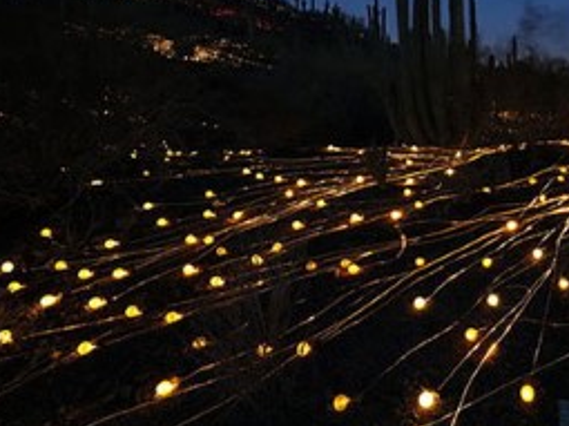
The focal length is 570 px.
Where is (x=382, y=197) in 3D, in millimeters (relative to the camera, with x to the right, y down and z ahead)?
(778, -119, 4531)

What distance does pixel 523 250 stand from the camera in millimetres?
3257

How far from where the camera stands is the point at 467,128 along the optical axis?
20.0 feet

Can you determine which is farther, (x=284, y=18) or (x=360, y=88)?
(x=284, y=18)

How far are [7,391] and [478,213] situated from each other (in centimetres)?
266

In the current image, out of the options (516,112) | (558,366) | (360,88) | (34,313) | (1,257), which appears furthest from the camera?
(360,88)

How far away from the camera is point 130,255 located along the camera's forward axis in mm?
4194

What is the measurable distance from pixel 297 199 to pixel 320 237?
0.73 m

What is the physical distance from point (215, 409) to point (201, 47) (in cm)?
1600

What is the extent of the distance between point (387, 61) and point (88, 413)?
5.19 metres

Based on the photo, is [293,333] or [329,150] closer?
[293,333]

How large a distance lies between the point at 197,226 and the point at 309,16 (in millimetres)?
27132

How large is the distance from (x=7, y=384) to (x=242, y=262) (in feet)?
3.70

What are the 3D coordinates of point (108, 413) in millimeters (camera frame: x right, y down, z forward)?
(-628, 756, 2776)

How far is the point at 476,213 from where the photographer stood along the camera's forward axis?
392 cm

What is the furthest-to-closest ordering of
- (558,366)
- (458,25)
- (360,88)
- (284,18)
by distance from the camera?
(284,18) → (360,88) → (458,25) → (558,366)

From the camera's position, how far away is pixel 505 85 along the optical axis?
27.4 ft

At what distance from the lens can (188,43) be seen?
12.3 m

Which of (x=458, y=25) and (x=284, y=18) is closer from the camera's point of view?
(x=458, y=25)

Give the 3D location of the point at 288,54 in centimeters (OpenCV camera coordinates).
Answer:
(13, -393, 1435)

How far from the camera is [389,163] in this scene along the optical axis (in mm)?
5043

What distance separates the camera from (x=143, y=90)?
629 cm

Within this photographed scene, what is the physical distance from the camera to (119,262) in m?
4.15
